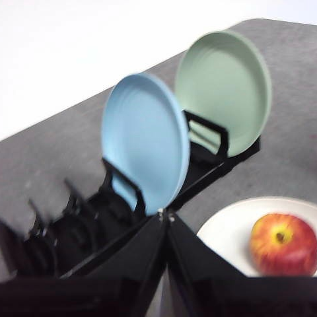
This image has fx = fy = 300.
Give the depth of pixel (258, 253) relative to the camera. A rough figure will do.
Answer: 12 inches
Pixel (232, 189) is how far from the camera? A rough figure will do.
Answer: 18 inches
Give me the range from the camera to the apple at pixel (283, 244). A rough figure will do.
Answer: 12 inches
Is pixel (303, 15) more distant from the camera than 20 inches?
Answer: yes
